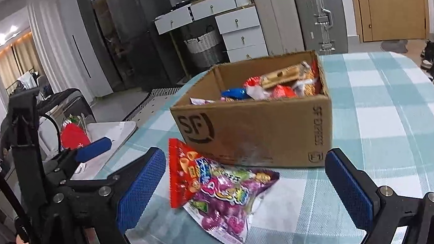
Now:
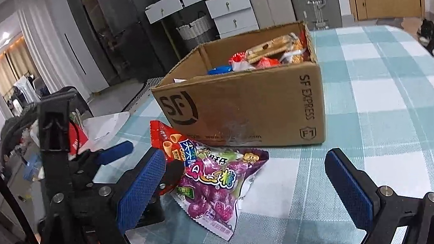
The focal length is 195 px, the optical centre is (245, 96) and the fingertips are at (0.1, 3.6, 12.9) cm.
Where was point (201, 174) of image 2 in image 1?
[216, 190]
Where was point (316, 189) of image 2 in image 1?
[320, 207]
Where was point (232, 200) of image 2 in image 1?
[244, 215]
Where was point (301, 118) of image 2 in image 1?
[310, 143]
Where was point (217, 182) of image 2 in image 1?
[231, 198]
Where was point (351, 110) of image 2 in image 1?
[354, 136]
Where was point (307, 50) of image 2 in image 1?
[319, 82]
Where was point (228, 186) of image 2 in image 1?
[242, 202]
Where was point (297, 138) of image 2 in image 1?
[305, 161]
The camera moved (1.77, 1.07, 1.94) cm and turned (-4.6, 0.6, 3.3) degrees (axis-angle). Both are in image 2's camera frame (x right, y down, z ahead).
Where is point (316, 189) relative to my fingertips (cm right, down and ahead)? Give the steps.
Same point in image 1: (320, 207)
Lens distortion: too large to triangulate
Depth by eye: about 18.0 cm
Right of the camera: about 7.5 cm
Down from the camera: about 9.9 cm
From the fingertips = (right, down, depth) - fingertips = (7.5, 9.9, 18.0) - (0.1, 3.6, 12.9) = (7.4, 6.3, 5.1) cm
Between the fingers? no
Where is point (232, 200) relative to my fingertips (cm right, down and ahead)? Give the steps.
Same point in image 1: (244, 215)
Lens distortion: too large to triangulate
Depth by eye: about 18.1 cm
Right of the camera: about -1.4 cm
Down from the camera: about 10.8 cm
From the fingertips = (right, down, depth) - fingertips = (-1.4, 10.8, 18.1) - (0.1, 3.6, 12.9) = (-1.5, 7.2, 5.2) cm
Between the fingers? no
